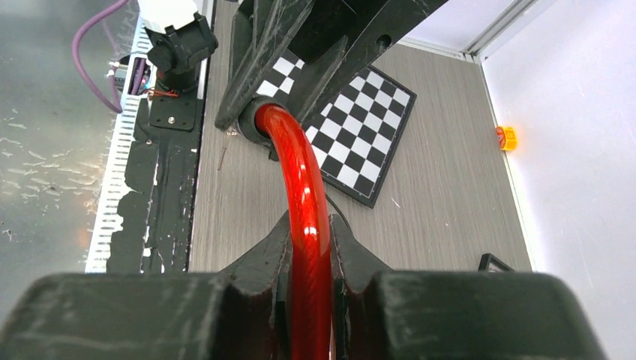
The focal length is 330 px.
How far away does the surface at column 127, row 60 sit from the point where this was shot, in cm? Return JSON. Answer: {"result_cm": 56.3}
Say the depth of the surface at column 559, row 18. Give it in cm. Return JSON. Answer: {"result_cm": 72.4}
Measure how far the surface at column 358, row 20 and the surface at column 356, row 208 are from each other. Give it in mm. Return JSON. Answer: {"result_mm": 475}
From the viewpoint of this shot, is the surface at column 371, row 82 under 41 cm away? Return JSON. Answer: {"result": false}
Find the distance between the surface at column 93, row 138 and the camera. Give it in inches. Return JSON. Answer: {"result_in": 19.7}
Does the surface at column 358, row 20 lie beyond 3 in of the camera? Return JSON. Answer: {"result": true}
